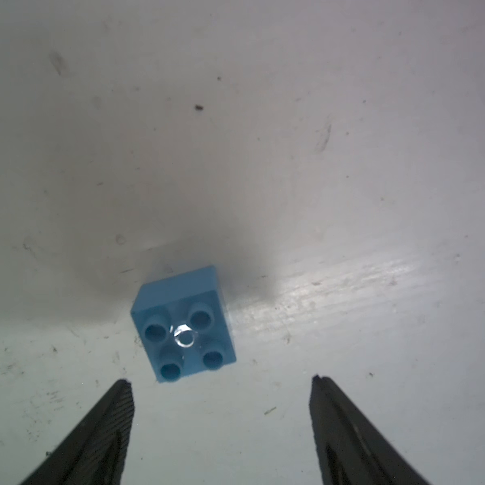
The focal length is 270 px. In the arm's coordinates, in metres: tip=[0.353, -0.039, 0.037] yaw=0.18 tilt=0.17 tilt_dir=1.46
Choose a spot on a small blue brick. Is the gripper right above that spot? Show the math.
Small blue brick: pixel (177, 314)
Going straight down, the gripper lands at: (225, 374)
Gap right in the image ≈ -0.017 m
Gap up in the image ≈ 0.024 m
Image right, in the arm's axes = (cos(yaw), sin(yaw)) = (cos(0.18), sin(0.18)) = (0.984, 0.179)
Image up, in the arm's axes = (-sin(yaw), cos(yaw)) = (-0.179, 0.984)
Move = gap right × image right + gap up × image up = -0.017 × (0.984, 0.179) + 0.024 × (-0.179, 0.984) = (-0.021, 0.021) m
Target = tip + move = (0.353, -0.039) + (-0.021, 0.021) = (0.332, -0.018) m
Distance to move = √((-0.021)² + 0.021²) = 0.030 m
Lined up (within 0.02 m)? 0.030 ≥ 0.02, so no
